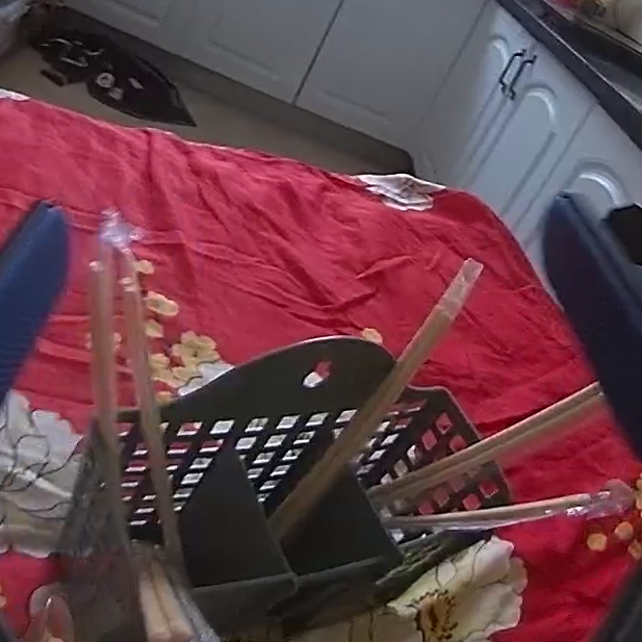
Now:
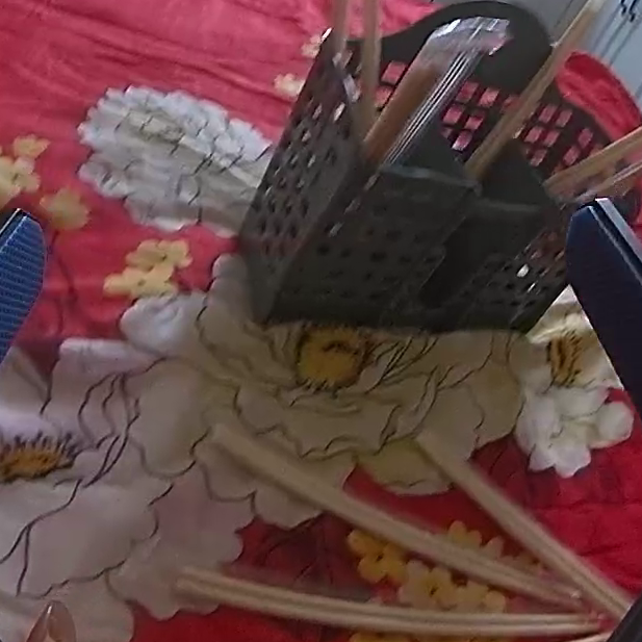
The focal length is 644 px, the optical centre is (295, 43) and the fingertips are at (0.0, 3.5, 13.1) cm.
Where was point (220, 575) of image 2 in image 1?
out of view
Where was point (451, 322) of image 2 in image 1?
[301, 620]
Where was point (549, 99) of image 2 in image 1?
[397, 401]
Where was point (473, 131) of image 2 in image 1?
[297, 456]
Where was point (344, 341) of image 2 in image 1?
out of view
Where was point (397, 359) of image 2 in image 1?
out of view
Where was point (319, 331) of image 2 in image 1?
out of view
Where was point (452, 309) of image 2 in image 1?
[300, 612]
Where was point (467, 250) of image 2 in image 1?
[301, 591]
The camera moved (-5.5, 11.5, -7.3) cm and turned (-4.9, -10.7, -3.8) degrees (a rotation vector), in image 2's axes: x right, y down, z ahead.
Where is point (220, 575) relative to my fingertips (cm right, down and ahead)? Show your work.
Match in image 1: out of view, so can't triangulate
Estimated depth ≈ 16.5 cm
Right of the camera ≈ -2.6 cm
Down from the camera ≈ 18.5 cm
Offset = (right, down, depth) − fingertips = (-2.6, 18.5, 16.5) − (0.0, 3.5, 13.1) = (-2.6, 15.0, 3.4) cm
Between the fingers? no
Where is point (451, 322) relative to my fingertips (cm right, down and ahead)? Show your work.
Match in image 1: (301, 620)
Lens distortion: too large to triangulate
Estimated depth ≈ 30.9 cm
Right of the camera ≈ 8.2 cm
Down from the camera ≈ 14.7 cm
Offset = (right, down, depth) − fingertips = (8.2, 14.7, 30.9) − (0.0, 3.5, 13.1) = (8.2, 11.2, 17.8) cm
Between the fingers? no
